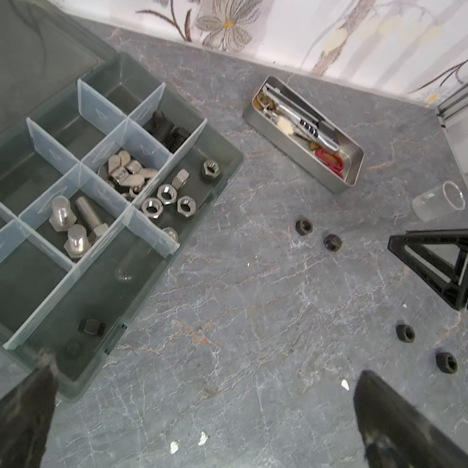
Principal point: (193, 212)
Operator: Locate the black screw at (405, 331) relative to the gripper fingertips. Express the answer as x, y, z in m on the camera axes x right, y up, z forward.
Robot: 0.281, -0.106, 0.324
